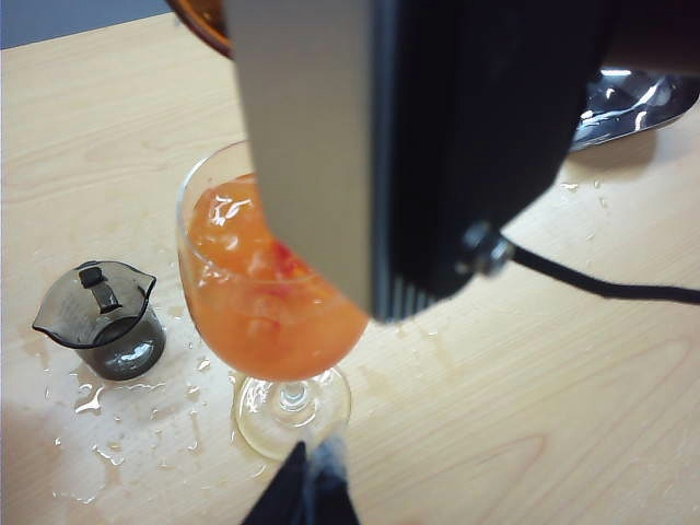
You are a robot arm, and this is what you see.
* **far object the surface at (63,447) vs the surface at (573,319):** the surface at (573,319)
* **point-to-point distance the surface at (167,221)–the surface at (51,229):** 86 millimetres
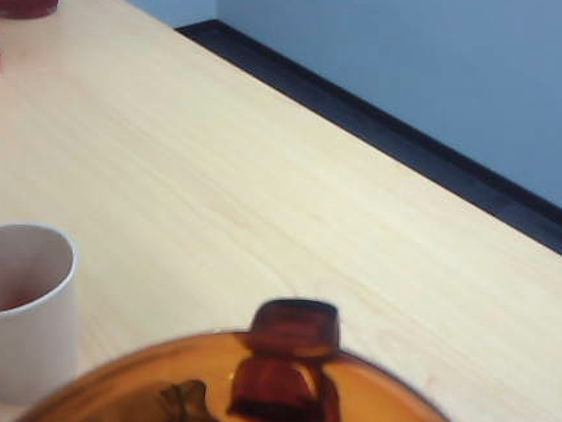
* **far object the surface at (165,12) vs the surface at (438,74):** the surface at (165,12)
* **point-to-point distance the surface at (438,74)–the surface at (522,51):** 303 millimetres
